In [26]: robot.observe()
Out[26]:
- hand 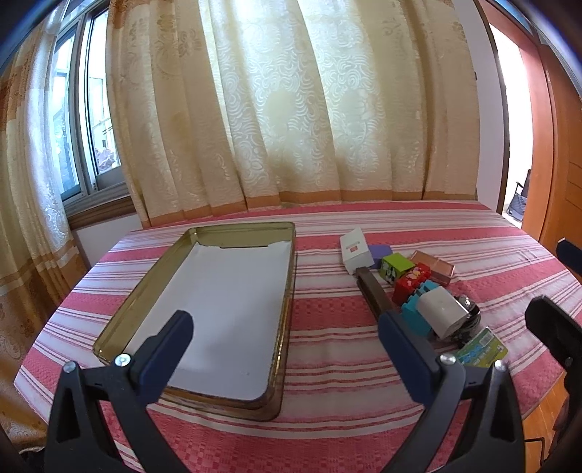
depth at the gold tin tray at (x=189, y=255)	38 centimetres
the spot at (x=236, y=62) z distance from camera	35 centimetres
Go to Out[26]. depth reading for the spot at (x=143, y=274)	36 centimetres
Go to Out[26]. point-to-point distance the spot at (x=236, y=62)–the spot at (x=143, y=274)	49 centimetres
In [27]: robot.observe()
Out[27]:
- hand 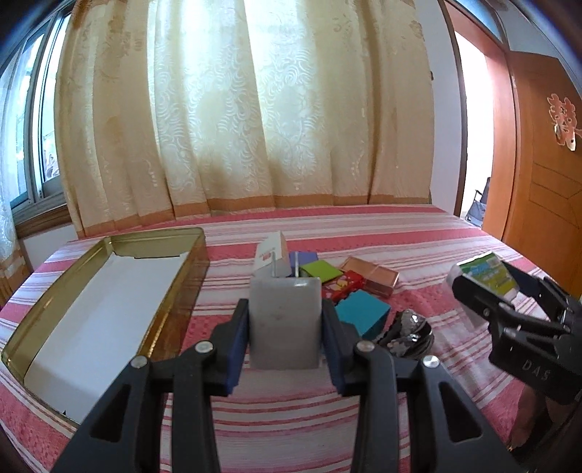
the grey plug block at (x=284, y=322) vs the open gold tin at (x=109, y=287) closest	The grey plug block
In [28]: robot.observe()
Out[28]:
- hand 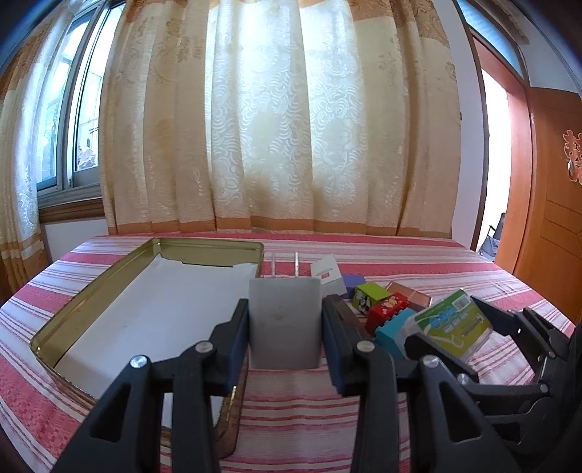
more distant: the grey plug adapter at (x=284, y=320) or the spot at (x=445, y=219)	The spot at (x=445, y=219)
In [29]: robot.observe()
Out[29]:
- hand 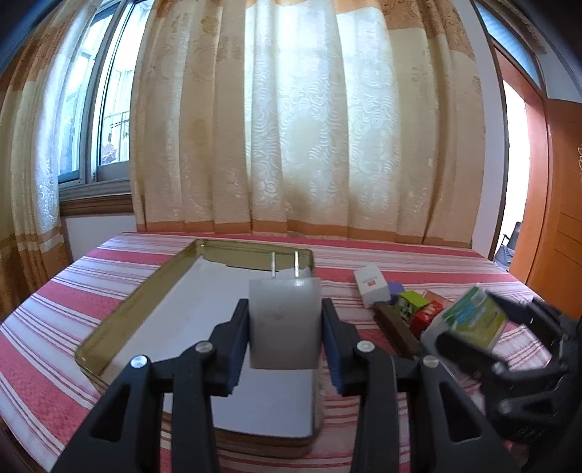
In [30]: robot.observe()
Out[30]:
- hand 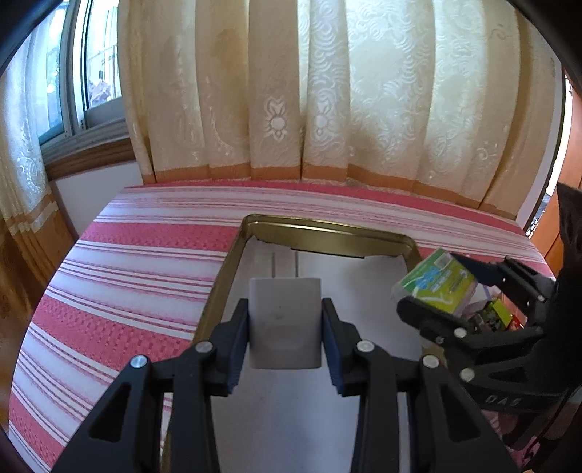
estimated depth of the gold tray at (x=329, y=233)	25 centimetres
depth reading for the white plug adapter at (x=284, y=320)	10 centimetres
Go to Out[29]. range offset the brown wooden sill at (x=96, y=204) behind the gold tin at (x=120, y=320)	37 centimetres
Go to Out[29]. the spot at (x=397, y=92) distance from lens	41 centimetres
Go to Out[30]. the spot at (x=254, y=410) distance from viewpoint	13 centimetres
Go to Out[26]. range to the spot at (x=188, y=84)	38 centimetres
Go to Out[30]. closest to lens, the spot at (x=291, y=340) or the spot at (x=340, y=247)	The spot at (x=291, y=340)
